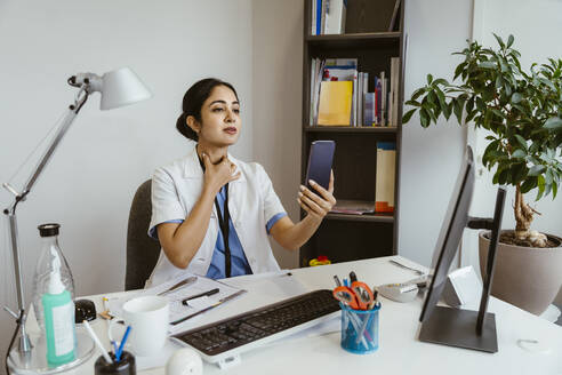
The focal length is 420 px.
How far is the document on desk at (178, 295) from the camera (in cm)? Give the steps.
Endpoints: (115, 322), (241, 288)
True size ≈ 36.2 cm
Size in the image = sqrt((241 - 115)^2 + (322 - 288)^2) = 131 px
Depth = focal length * true size / size in the image = 420 * 36.2 / 131 = 116.1 cm
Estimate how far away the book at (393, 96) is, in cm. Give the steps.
Endpoints: (394, 57), (392, 126)
True size ≈ 35.8 cm
Size in the image = sqrt((394 - 392)^2 + (126 - 57)^2) = 69 px
Depth = focal length * true size / size in the image = 420 * 35.8 / 69 = 217.9 cm
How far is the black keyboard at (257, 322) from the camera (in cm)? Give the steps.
Endpoints: (193, 347), (337, 300)
True size ≈ 35.0 cm
Size in the image = sqrt((337 - 193)^2 + (347 - 300)^2) = 151 px
Depth = focal length * true size / size in the image = 420 * 35.0 / 151 = 97.4 cm
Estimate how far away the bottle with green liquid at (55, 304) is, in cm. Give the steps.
Endpoints: (49, 223), (58, 367)
True size ≈ 28.2 cm
Size in the image = sqrt((58 - 49)^2 + (367 - 223)^2) = 144 px
Depth = focal length * true size / size in the image = 420 * 28.2 / 144 = 82.2 cm
